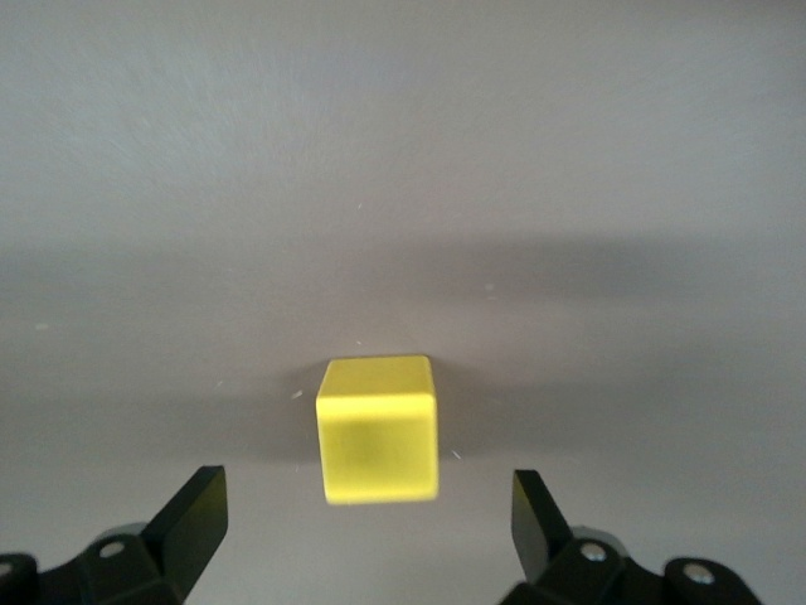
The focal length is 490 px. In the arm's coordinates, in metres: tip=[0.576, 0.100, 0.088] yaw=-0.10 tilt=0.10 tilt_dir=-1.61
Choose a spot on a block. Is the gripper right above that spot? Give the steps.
Block: at (375, 402)
Going straight down, the gripper lands at: (378, 428)
Error right in the picture: about -0.001 m
Error up in the picture: about 0.011 m
Picture right, in the arm's axes = (cos(yaw), sin(yaw)) = (cos(-0.10), sin(-0.10)) = (0.995, -0.100)
Picture up, in the arm's axes = (-sin(yaw), cos(yaw)) = (0.100, 0.995)
Move = error right * picture right + error up * picture up = -0.001 * (0.995, -0.100) + 0.011 * (0.100, 0.995) = (0.000, 0.011) m
Goal = tip + move = (0.576, 0.100) + (0.000, 0.011) = (0.576, 0.111) m
Length of the move = sqrt(0.000^2 + 0.011^2) = 0.011 m
Lined up (within 0.02 m)? 0.011 < 0.02, so yes
